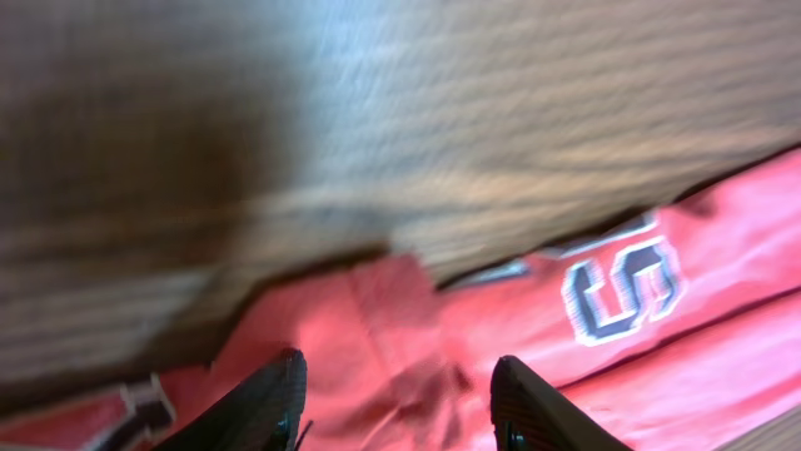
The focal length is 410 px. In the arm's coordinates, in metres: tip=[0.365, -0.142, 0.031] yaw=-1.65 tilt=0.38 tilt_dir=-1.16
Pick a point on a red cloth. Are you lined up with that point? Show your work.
Red cloth: pixel (685, 281)
Going straight down, the gripper lands at: (362, 307)
Error right in the image ~ 0.135 m
Error up in the image ~ -0.008 m (measured parallel to the ground, though from here the point appears above the landing spot)
Image right, in the arm's axes = (cos(yaw), sin(yaw)) = (cos(-1.65), sin(-1.65)) = (-0.079, -0.997)
Image up, in the arm's axes = (-sin(yaw), cos(yaw)) = (0.997, -0.079)
Move = error right * image right + error up * image up = 0.135 * (-0.079, -0.997) + (-0.008) * (0.997, -0.079) = (-0.019, -0.134) m
Target = tip + move = (0.365, -0.142) + (-0.019, -0.134) = (0.346, -0.276) m
Distance to move = sqrt((-0.019)**2 + (-0.134)**2) = 0.135 m
Lined up (within 0.02 m)? 0.135 >= 0.02, so no
